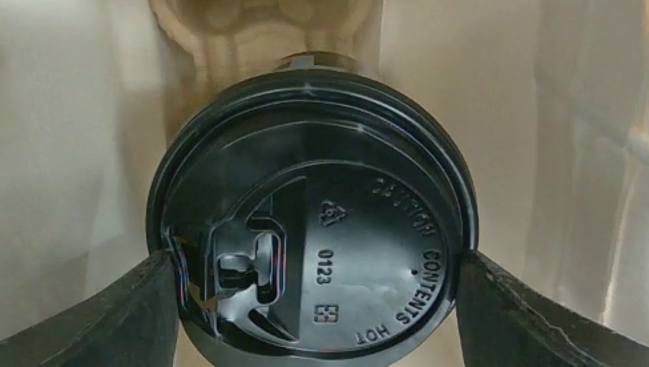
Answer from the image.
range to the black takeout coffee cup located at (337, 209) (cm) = 14
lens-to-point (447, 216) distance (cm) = 14
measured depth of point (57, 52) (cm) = 22
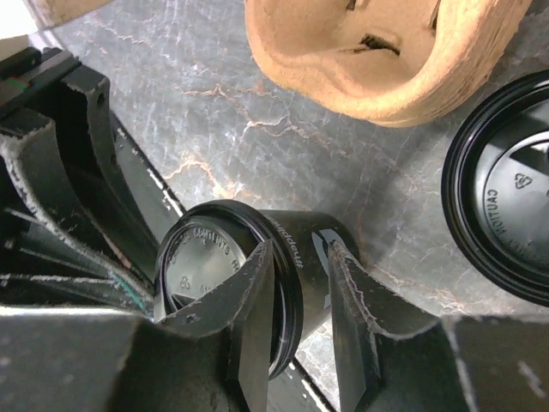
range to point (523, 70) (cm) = 16
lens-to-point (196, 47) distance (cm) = 32
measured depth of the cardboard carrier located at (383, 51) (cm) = 16
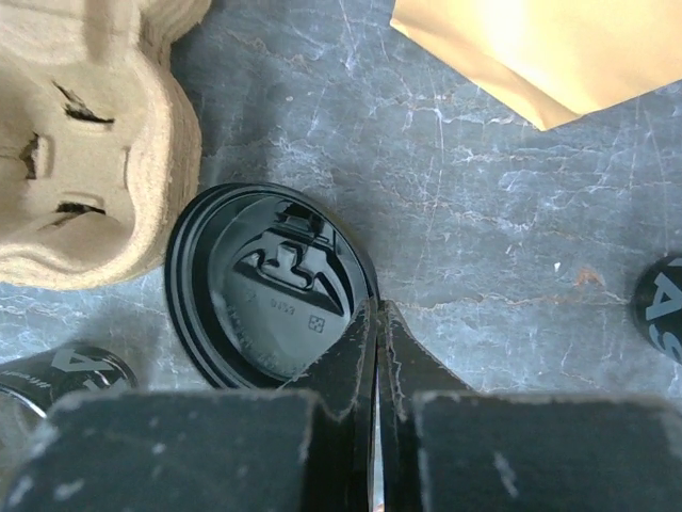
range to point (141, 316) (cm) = 28
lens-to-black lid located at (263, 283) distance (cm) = 18
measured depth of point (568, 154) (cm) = 27
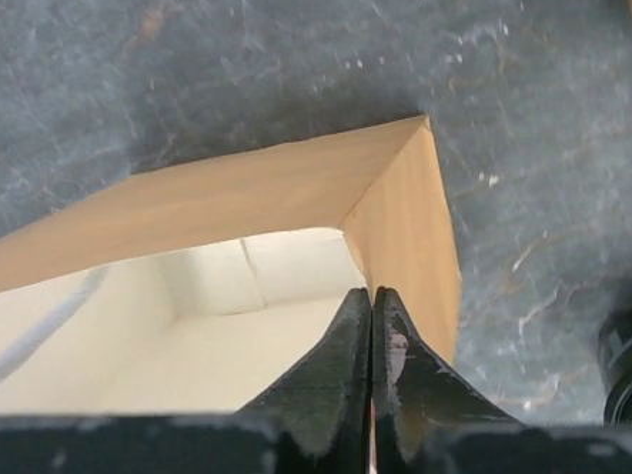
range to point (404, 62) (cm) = 37
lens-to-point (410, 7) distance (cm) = 36
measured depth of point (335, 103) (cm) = 39
